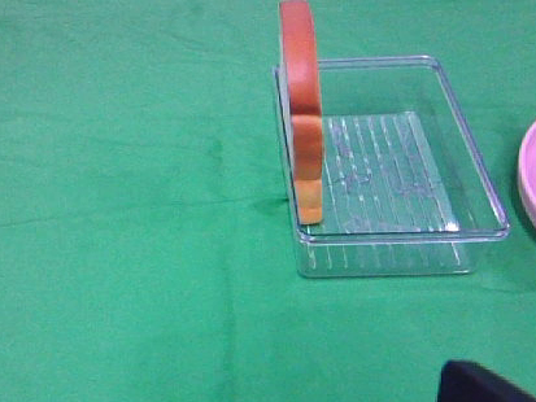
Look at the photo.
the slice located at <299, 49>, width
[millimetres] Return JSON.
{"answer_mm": 23}

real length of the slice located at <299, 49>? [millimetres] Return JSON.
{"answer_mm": 152}

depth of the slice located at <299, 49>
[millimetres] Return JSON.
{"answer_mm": 398}

